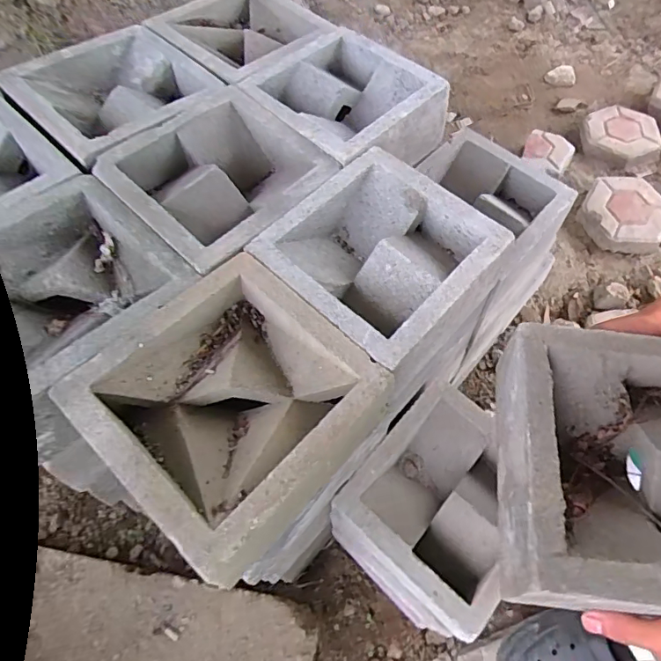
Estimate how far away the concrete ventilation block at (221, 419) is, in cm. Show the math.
Endpoints: (111, 341), (308, 562)
Actual size ≈ 25.4 cm
Size in pixels = √((308 - 111)² + (562 - 341)²) = 296 px
Focal length ≈ 500 px
Distance = focal length × actual size / size in pixels = 500 × 25.4 / 296 = 42.9 cm
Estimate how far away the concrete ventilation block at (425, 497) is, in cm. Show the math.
Endpoints: (443, 383), (443, 636)
Actual size ≈ 29.6 cm
Size in pixels = 636 - 383 = 253 px
Distance = focal length × actual size / size in pixels = 500 × 29.6 / 253 = 58.5 cm
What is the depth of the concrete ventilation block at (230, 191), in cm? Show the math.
Endpoints: (145, 223), (278, 117)
Actual size ≈ 19.3 cm
Size in pixels = √((278 - 145)² + (223 - 117)²) = 170 px
Distance = focal length × actual size / size in pixels = 500 × 19.3 / 170 = 56.8 cm
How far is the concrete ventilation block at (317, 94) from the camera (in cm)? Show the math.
Endpoints: (296, 50), (432, 152)
Actual size ≈ 22.9 cm
Size in pixels = √((432 - 296)² + (152 - 50)²) = 170 px
Distance = focal length × actual size / size in pixels = 500 × 22.9 / 170 = 67.4 cm
